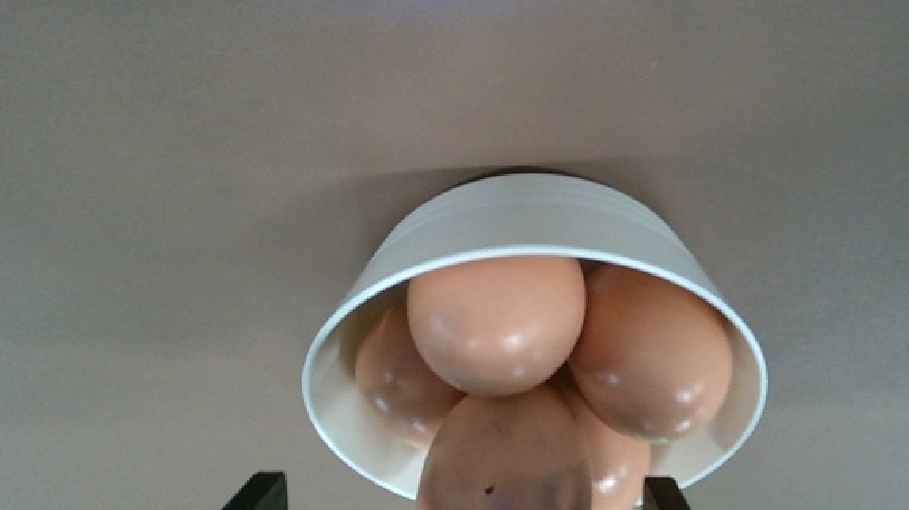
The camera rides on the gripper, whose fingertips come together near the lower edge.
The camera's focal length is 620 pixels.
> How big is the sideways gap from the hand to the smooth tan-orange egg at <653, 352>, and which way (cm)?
4.4 right
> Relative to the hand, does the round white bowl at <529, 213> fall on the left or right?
right
